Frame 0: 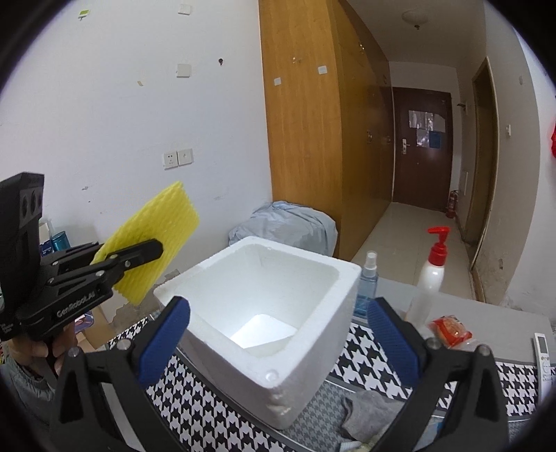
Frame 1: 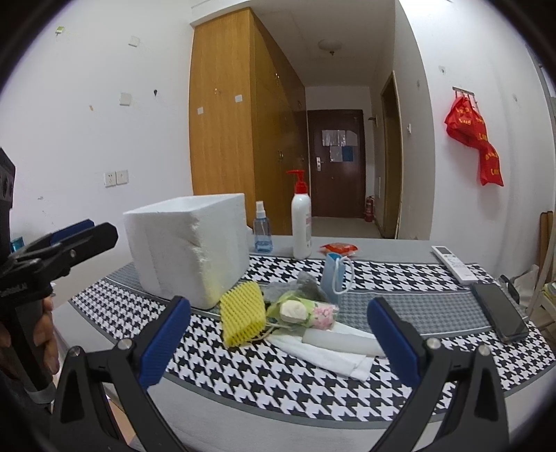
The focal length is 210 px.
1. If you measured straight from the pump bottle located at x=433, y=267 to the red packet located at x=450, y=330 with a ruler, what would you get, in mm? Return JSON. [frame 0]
{"result_mm": 148}
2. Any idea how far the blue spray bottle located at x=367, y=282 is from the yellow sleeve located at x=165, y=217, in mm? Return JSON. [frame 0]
{"result_mm": 309}
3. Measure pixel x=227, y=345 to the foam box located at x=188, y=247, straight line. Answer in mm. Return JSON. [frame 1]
{"result_mm": 144}
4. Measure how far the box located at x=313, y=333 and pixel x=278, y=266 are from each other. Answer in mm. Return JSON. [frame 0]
{"result_mm": 148}
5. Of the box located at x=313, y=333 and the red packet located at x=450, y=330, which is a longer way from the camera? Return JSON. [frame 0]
{"result": "red packet"}
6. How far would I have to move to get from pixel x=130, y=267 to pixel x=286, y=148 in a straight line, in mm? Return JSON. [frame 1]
{"result_mm": 2244}
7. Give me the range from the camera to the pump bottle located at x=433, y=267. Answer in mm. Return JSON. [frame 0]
{"result_mm": 235}
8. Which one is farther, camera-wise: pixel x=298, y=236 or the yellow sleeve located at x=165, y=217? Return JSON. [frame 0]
{"result": "pixel x=298, y=236"}
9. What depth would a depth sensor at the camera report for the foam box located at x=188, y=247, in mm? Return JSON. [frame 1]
{"result_mm": 280}
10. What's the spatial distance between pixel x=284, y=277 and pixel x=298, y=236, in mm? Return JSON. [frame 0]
{"result_mm": 926}
